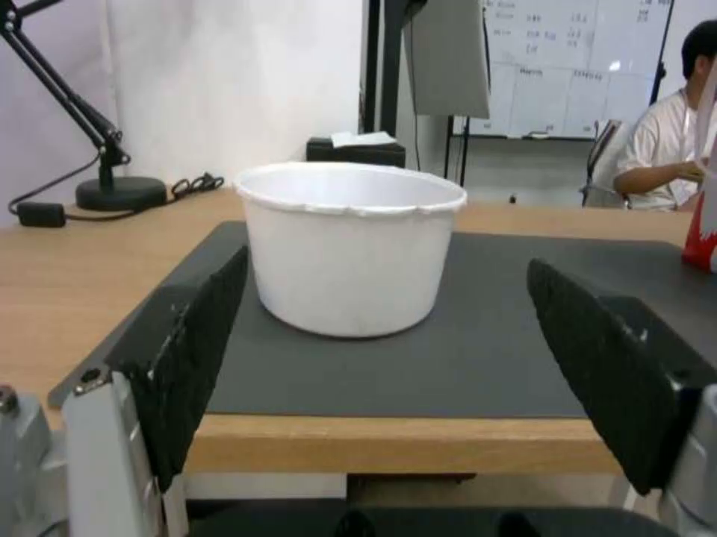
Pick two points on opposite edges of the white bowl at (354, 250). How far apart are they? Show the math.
True span: about 18.5 cm
Edge pixels: (248, 245), (446, 255)
Apparent span = sqrt((446 - 248)^2 + (255 - 245)^2) = 198 px
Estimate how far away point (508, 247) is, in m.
0.595
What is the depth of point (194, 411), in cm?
9.4
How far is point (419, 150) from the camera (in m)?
2.996
